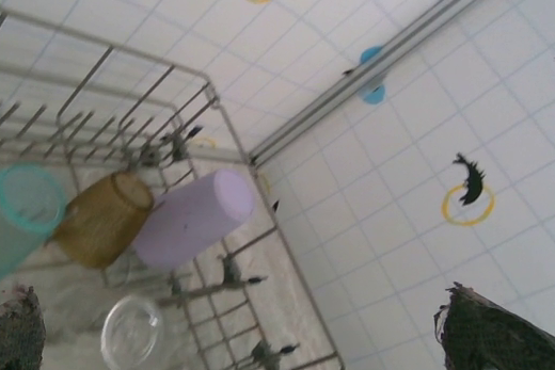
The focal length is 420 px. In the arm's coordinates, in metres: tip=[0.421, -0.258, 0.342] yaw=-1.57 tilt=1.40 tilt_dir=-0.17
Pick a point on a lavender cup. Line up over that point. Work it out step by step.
Lavender cup: pixel (192, 216)
Going straight down, the gripper lands: below the image
Error right in the image ≈ 0.124 m
Error up in the image ≈ 0.240 m
Image right, in the arm's axes = (cos(yaw), sin(yaw)) = (cos(-1.57), sin(-1.57)) = (0.001, -1.000)
Image up, in the arm's axes = (-sin(yaw), cos(yaw)) = (1.000, 0.001)
Move = error right × image right + error up × image up = 0.124 × (0.001, -1.000) + 0.240 × (1.000, 0.001) = (0.240, -0.124) m
New position = tip + move = (0.421, -0.258) + (0.240, -0.124) = (0.661, -0.382) m
Distance to move = √(0.240² + (-0.124)²) = 0.270 m
Lined up already (within 0.02 m)? 0.270 ≥ 0.02, so no
